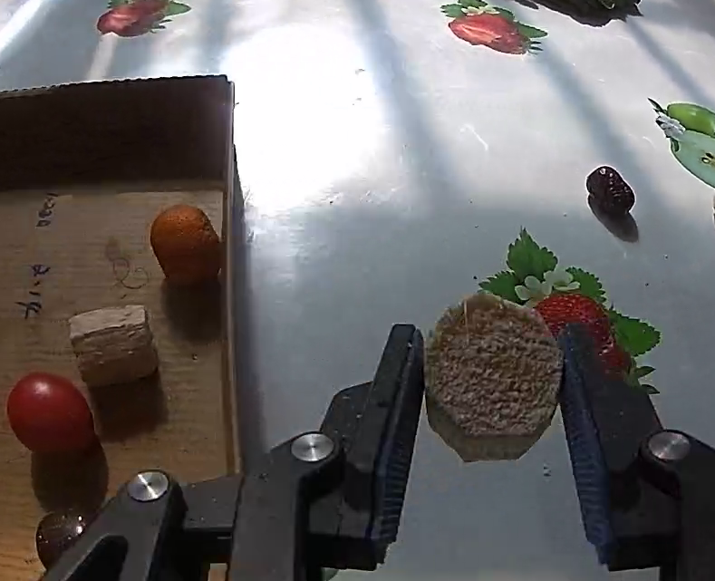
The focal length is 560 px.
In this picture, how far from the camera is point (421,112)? about 297 mm
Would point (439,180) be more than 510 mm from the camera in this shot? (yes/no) no
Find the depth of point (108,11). about 362 mm
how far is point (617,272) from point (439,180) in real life about 97 mm
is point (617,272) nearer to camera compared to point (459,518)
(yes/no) no
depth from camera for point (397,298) about 229 mm
